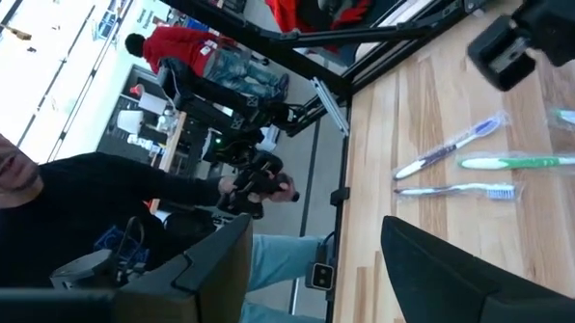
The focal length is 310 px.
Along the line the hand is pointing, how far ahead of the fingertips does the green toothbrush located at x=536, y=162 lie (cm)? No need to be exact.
Approximately 24 cm.
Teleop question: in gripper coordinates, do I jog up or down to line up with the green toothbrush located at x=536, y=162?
Move the gripper down.
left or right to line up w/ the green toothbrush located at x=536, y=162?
Confirmed: right.
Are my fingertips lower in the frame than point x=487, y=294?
No.
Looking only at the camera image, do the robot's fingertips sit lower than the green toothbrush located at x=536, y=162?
Yes.
